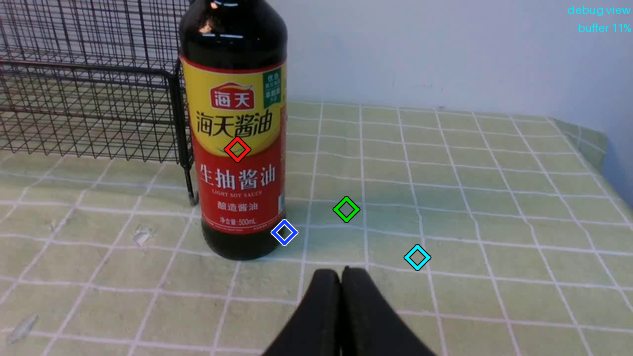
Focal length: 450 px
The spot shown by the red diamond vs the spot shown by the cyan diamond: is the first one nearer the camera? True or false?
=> true
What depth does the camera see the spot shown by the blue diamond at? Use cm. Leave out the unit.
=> 37.3
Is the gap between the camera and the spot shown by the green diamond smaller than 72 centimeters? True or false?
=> true
